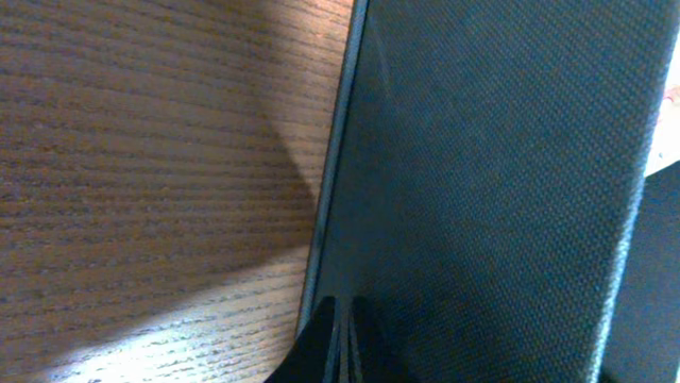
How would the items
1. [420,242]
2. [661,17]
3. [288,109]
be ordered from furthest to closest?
[288,109] > [420,242] > [661,17]

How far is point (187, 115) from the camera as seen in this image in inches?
3.41

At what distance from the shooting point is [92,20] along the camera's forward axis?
0.072 meters

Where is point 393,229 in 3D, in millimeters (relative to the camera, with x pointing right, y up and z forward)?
(13, -9, 89)

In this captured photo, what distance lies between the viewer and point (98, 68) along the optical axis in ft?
0.242

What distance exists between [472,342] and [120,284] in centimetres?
8.2

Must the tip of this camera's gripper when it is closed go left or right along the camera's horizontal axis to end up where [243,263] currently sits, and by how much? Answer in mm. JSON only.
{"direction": "left", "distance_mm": 29}

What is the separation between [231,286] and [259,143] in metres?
0.043

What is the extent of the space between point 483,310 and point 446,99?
0.046 meters

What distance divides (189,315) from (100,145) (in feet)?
0.164

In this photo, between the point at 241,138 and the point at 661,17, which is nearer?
the point at 661,17

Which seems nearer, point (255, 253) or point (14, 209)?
point (14, 209)

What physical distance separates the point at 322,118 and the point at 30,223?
0.254 feet

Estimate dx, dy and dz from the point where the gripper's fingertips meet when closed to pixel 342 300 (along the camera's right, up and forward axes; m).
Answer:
(0.001, 0.001, 0.008)

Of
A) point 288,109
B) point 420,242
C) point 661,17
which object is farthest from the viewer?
point 288,109

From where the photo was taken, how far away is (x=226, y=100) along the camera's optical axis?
0.092 m

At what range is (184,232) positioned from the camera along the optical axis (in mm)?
91

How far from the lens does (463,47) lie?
0.075 metres

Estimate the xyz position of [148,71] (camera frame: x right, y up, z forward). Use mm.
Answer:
(-45, 28, 80)

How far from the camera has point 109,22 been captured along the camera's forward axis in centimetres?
7.4

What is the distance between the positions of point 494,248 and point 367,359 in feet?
0.106

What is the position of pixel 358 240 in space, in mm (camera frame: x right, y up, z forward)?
(5, -14, 100)

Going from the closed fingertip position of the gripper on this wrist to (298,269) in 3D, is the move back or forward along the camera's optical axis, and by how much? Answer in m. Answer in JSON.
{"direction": "forward", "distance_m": 0.021}

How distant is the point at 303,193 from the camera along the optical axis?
0.112 metres

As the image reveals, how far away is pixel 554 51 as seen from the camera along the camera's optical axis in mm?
62

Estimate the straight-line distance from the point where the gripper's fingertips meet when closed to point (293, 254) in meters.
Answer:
0.027

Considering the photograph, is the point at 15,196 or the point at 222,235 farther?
the point at 222,235
